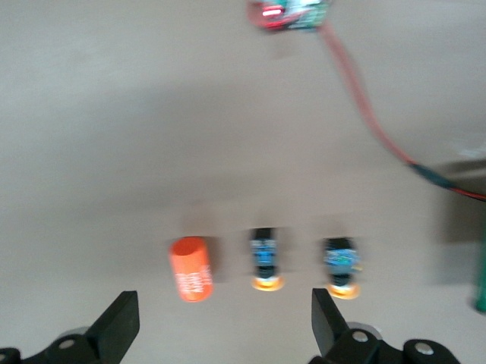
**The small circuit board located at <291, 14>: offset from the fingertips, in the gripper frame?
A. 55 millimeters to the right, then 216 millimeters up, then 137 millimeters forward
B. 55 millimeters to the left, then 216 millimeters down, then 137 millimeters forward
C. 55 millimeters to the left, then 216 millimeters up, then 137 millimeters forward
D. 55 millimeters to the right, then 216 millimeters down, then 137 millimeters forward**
A.

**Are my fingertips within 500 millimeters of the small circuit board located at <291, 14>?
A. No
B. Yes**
B.

